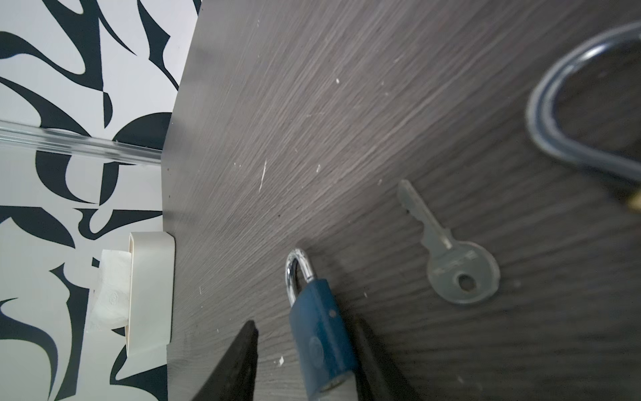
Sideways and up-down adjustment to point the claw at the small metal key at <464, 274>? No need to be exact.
50 millimetres right / 38 millimetres up
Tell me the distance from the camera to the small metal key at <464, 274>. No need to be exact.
around 69 millimetres
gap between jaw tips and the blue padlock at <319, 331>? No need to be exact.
around 7 millimetres
